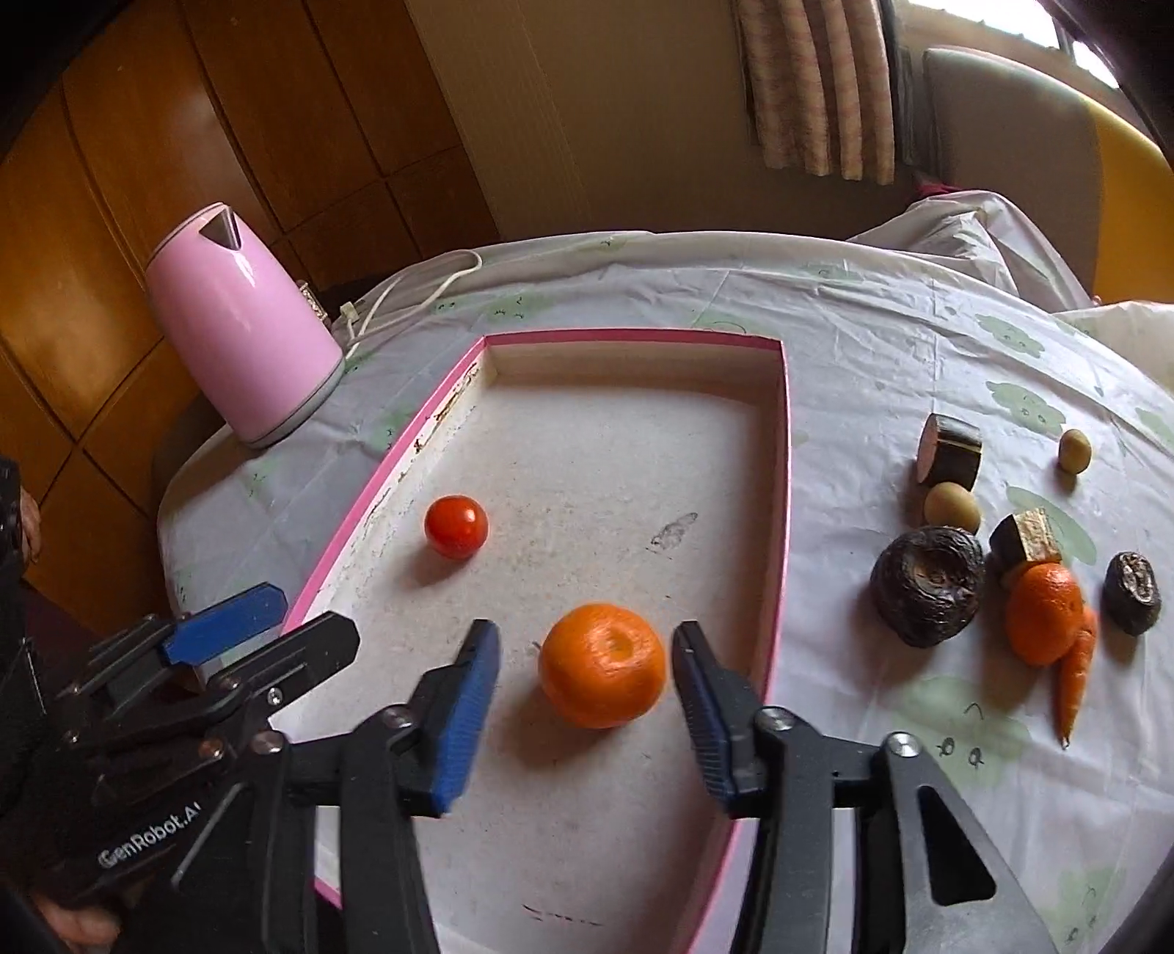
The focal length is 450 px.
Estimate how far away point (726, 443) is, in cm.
21.1
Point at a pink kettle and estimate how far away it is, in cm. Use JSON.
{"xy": [243, 323], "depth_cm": 28.6}
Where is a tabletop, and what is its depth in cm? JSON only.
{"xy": [881, 353], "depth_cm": 22.8}
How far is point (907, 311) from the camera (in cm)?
24.4
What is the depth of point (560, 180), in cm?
118.9
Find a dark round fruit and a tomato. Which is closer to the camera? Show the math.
Dark round fruit: at (929, 585), depth ≈ 12.3 cm
Tomato: at (456, 527), depth ≈ 18.7 cm
Depths: 12.3 < 18.7
Closer to the camera: dark round fruit
